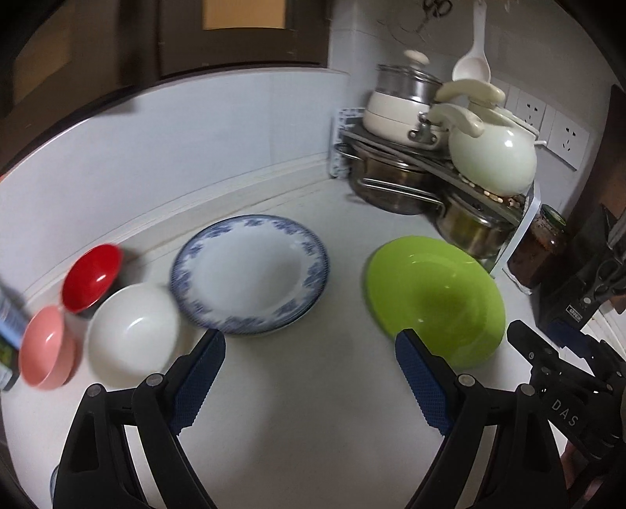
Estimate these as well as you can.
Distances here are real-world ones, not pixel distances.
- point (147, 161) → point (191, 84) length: 13.0 cm
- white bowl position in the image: (132, 333)
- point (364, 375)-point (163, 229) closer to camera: Point (364, 375)
